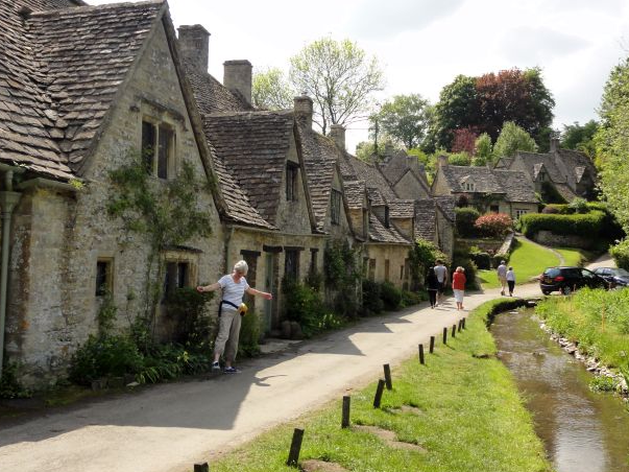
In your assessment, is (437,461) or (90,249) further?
(90,249)

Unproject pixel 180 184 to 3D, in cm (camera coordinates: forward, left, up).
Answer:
(1374, 284, 111)

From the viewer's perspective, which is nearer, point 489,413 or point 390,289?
point 489,413

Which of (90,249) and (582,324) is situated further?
(582,324)

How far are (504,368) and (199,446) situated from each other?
10.8 meters

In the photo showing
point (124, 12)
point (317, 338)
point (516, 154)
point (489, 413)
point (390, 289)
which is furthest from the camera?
point (516, 154)

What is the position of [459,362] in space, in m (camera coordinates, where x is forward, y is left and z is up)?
(15.53, -3.51, -3.06)

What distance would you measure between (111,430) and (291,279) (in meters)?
12.2

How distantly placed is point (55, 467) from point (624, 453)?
28.5 ft

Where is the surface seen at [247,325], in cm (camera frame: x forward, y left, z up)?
(1544, 159, -212)

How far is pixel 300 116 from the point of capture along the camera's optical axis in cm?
3089

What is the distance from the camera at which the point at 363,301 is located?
91.0 feet

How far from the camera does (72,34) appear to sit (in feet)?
43.9

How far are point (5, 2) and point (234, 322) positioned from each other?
27.6ft

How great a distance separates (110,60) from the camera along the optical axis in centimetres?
1238

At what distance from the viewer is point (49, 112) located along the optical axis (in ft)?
37.9

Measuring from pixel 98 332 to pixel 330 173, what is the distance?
1460 centimetres

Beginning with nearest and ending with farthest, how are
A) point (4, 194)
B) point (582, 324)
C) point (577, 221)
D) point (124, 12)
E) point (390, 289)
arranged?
1. point (4, 194)
2. point (124, 12)
3. point (582, 324)
4. point (390, 289)
5. point (577, 221)

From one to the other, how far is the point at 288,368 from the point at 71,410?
5.32m

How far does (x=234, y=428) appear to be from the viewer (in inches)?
344

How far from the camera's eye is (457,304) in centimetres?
2923

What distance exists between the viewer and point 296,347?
17.0 m

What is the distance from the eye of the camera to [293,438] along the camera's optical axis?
7.17 metres
